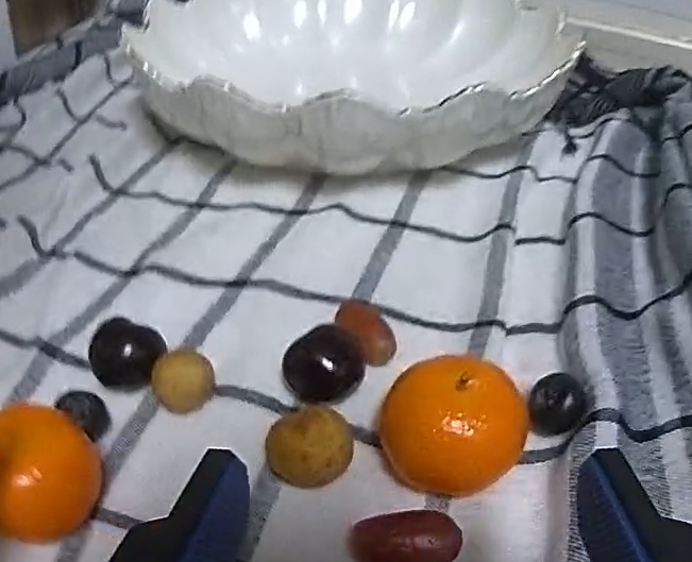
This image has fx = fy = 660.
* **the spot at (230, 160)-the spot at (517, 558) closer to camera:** spot at (517, 558)
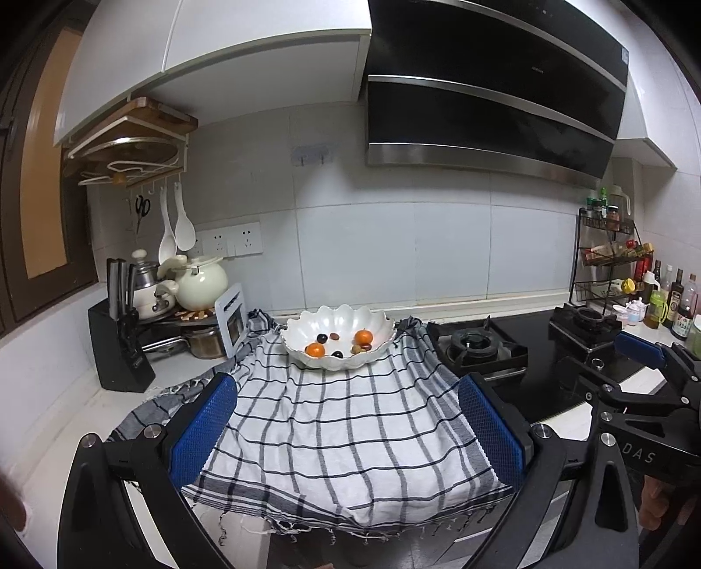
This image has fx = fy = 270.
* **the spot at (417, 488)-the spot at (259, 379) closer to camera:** spot at (417, 488)
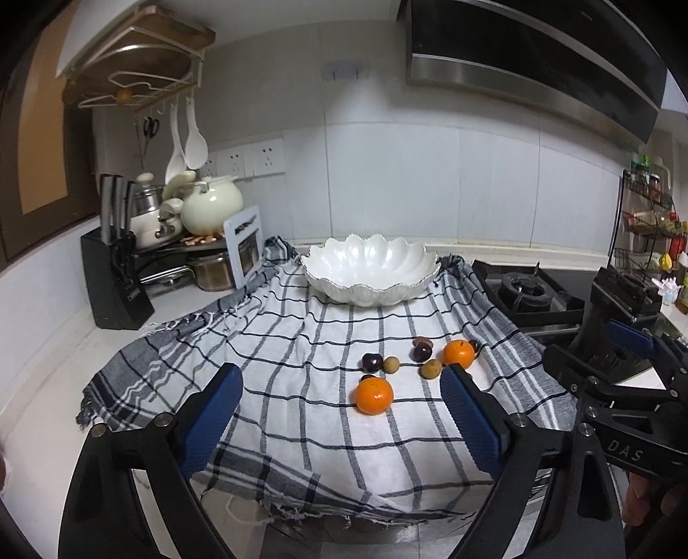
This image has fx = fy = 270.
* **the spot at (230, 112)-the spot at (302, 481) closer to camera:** spot at (302, 481)
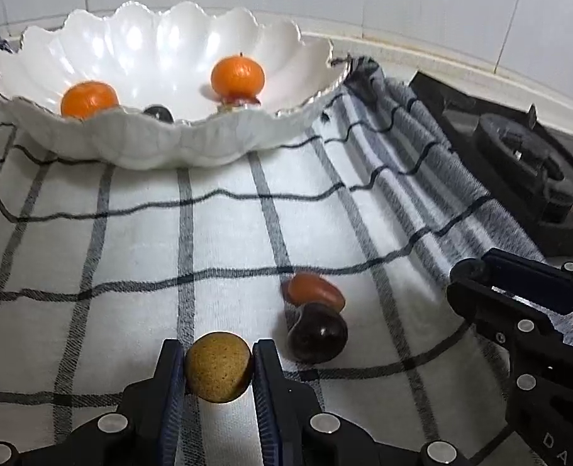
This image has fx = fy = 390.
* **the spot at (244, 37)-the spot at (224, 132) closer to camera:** spot at (224, 132)
